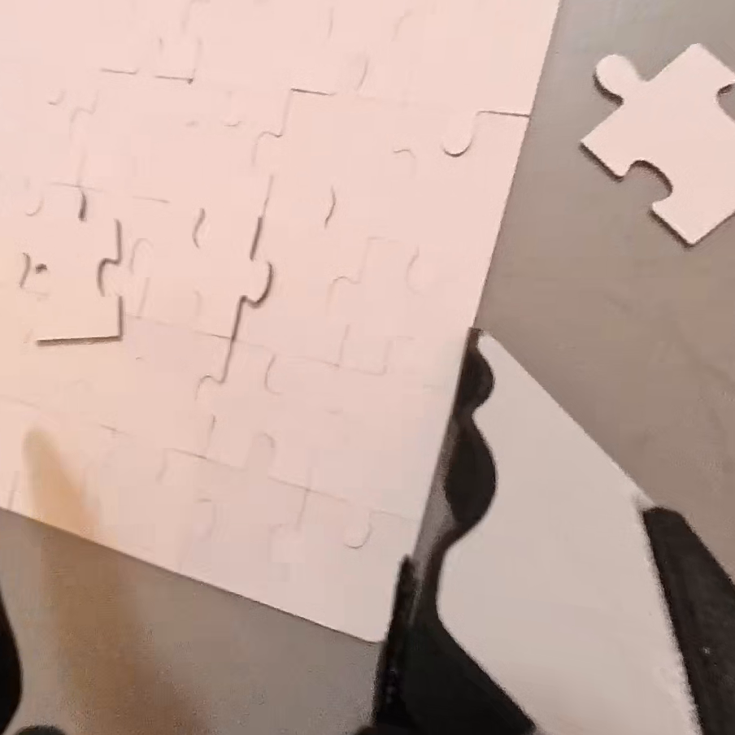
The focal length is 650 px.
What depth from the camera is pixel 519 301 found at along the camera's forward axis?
0.160 m

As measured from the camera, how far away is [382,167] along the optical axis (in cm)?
16.4

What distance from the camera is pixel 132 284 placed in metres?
0.168

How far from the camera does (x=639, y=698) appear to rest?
0.230 feet

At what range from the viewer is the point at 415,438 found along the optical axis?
0.527 feet

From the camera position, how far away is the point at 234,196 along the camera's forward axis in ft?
0.547

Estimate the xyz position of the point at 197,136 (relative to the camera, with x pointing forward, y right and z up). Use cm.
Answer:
(16.8, -4.7, 6.0)

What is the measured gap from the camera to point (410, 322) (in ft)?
0.531

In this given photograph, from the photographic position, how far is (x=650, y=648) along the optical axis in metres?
0.075

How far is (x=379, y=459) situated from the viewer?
0.529ft
